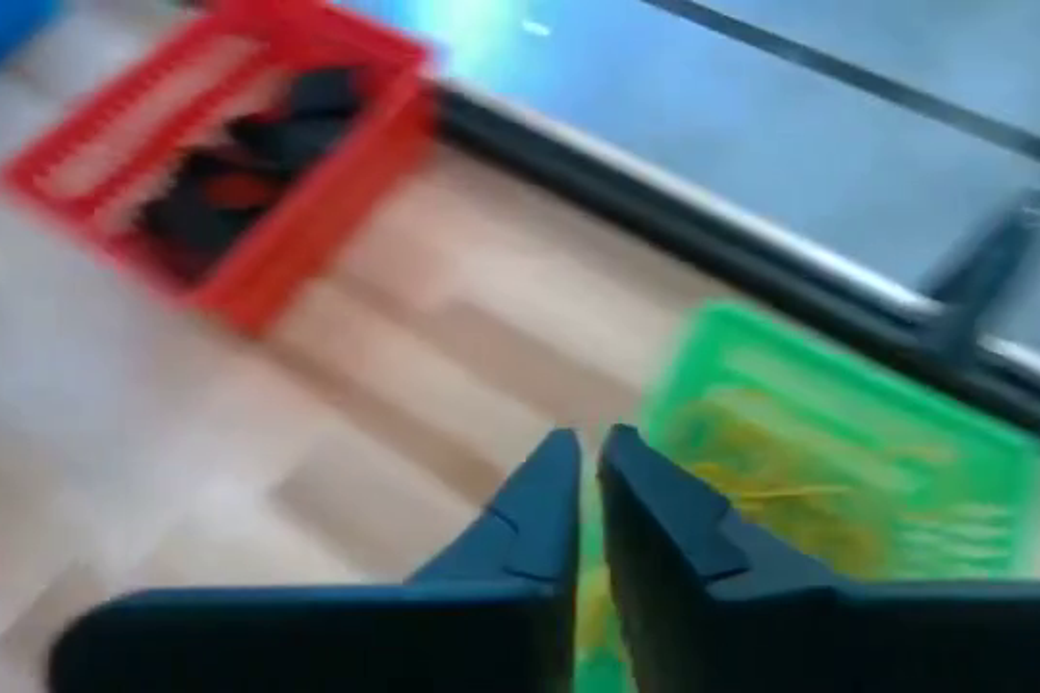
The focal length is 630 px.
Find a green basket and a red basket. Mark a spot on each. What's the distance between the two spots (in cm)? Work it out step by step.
Green basket: at (886, 478), depth ≈ 22.5 cm
Red basket: at (95, 166), depth ≈ 26.7 cm
Difference across the image ≈ 34.1 cm
Depth difference = 26.7 - 22.5 = 4.2 cm
Straight-line distance = √(difference across the image² + depth difference²) = √(34.1² + 4.2²) = 34.4 cm
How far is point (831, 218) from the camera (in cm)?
108.8
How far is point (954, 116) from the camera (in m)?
1.23
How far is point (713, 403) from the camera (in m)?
0.24
